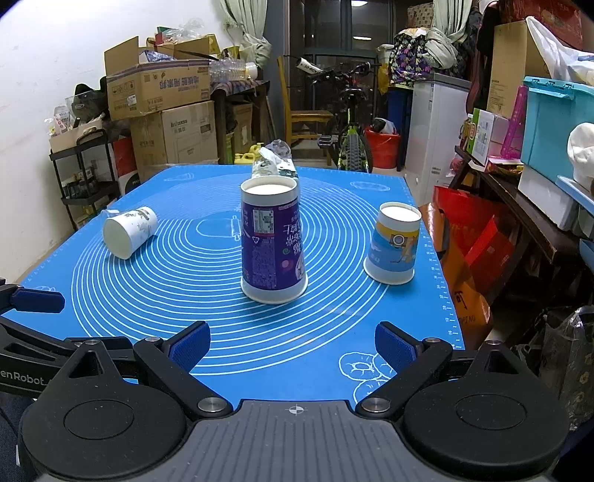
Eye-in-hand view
Trimming the picture from its left side, which would disappear sooner: the blue cup seen at (x=394, y=242) or the purple cup seen at (x=273, y=242)?
the purple cup

If you sort the white cup seen at (x=130, y=231) and the blue cup seen at (x=394, y=242) by negative x ascending, which is at index 0, the white cup seen at (x=130, y=231) or the blue cup seen at (x=394, y=242)?
the blue cup

A rangefinder aimed at the bicycle seen at (x=349, y=122) accidentally measured the purple cup seen at (x=273, y=242) instead. Is the resulting reading for the bicycle seen at (x=349, y=122) too low or too high?
too low

Sliding the bicycle seen at (x=349, y=122) away from the white cup seen at (x=130, y=231)? Push it right or left, as the camera sees it?
right

